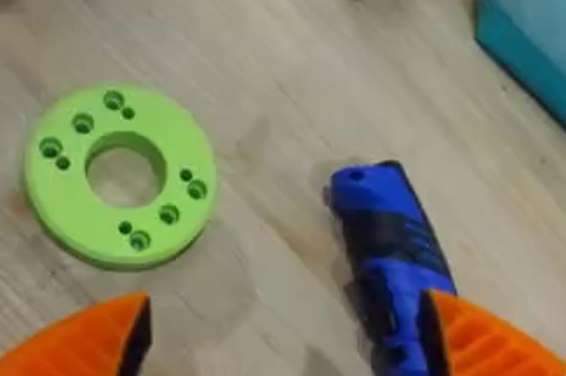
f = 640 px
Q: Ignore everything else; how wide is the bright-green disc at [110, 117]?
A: Roughly 8.6cm.
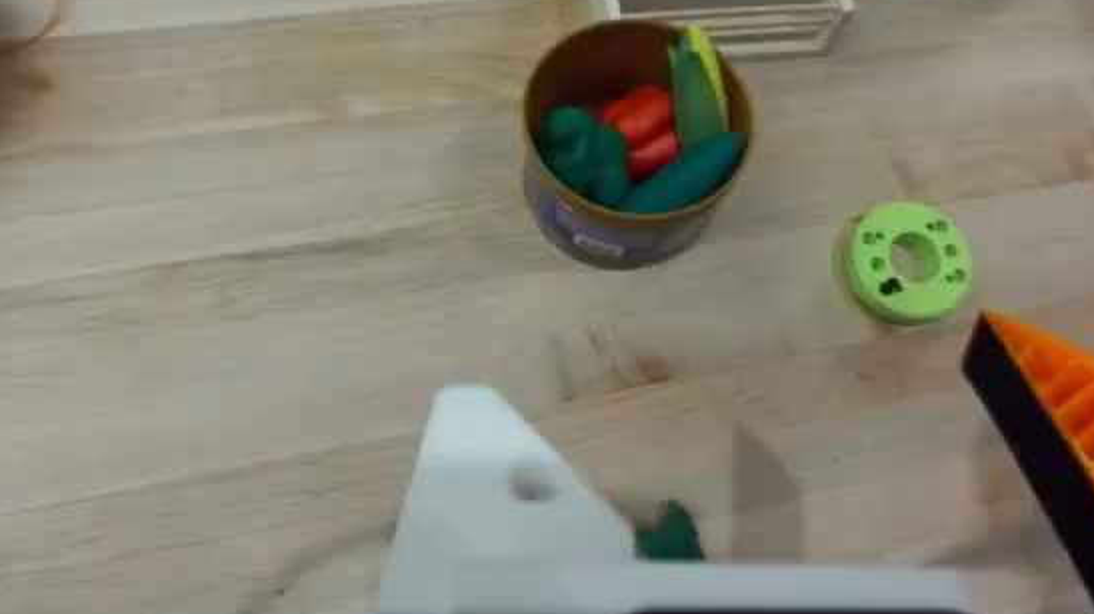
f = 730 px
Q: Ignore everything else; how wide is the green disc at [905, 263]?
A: Roughly 8.7cm.
